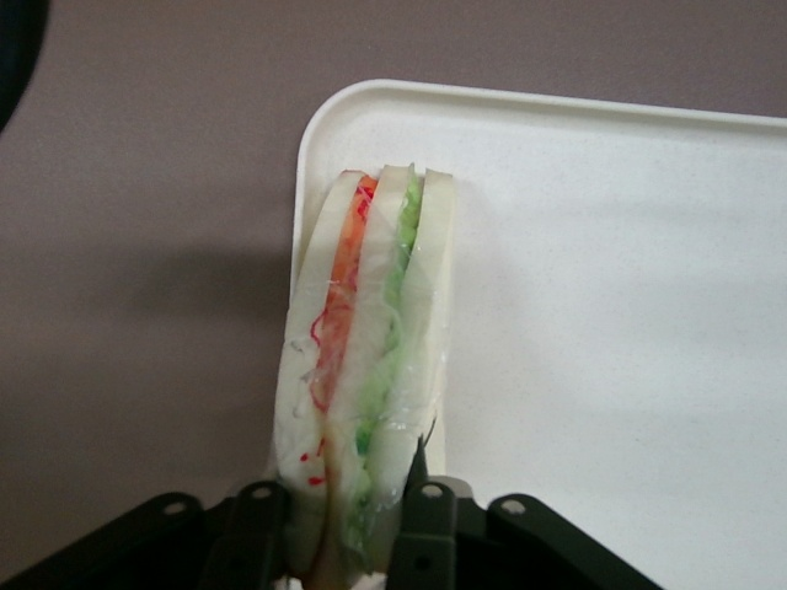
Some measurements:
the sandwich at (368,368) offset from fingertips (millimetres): 5 right, 41 up, 32 back
